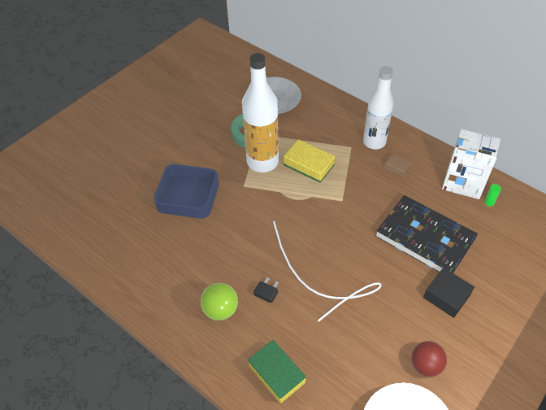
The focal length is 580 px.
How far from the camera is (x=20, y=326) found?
6.576ft

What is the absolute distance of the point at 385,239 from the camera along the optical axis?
1309 mm

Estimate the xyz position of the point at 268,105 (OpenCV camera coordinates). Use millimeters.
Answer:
(-9, -208, 1216)

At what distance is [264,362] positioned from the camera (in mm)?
1115

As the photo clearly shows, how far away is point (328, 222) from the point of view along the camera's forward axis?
53.14 inches

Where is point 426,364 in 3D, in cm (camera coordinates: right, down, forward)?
(28.7, 29.5, 107.7)

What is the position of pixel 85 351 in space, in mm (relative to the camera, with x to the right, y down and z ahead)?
(-618, 484, 1943)

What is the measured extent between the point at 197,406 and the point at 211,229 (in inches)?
29.53

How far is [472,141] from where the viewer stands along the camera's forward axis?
4.251 ft

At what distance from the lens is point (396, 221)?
132.1 cm

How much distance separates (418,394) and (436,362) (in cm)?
6.9

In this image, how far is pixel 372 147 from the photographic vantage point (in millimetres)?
1484

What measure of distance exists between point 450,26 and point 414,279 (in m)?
0.640

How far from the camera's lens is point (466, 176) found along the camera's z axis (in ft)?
4.390

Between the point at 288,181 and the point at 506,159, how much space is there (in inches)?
25.51

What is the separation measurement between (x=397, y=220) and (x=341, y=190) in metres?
0.145

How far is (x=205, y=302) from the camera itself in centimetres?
116.5

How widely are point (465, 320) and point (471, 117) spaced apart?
0.621 metres
